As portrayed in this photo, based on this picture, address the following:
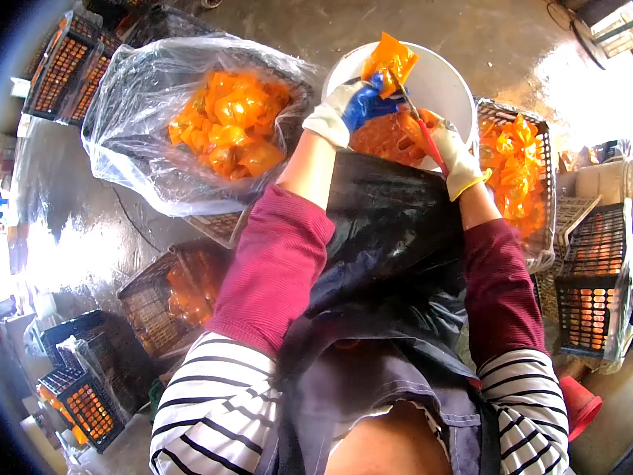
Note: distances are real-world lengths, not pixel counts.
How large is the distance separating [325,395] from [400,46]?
0.43 metres

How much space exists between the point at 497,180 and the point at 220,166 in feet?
2.40

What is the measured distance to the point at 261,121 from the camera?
0.52 meters

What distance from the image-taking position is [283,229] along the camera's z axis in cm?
27.3

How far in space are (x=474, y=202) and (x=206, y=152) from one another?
59.2 centimetres

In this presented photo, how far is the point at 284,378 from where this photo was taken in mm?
172

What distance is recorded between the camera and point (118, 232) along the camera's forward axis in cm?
91.5

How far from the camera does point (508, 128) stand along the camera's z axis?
477 mm

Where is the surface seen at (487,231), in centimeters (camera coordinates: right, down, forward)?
(22.4, -0.6, 26.4)

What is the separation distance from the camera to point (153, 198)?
1.321 feet

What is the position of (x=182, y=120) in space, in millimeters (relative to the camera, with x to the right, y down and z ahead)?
(-360, -302, 518)

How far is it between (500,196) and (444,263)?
1.236 feet

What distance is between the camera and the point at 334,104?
297mm

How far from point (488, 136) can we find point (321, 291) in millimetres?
601

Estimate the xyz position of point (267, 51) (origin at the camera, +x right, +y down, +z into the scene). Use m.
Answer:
(-0.111, -0.374, 0.382)

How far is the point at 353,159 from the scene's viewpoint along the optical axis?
1.122ft

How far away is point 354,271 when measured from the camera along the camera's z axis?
1.199 feet

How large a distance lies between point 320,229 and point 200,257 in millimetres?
593
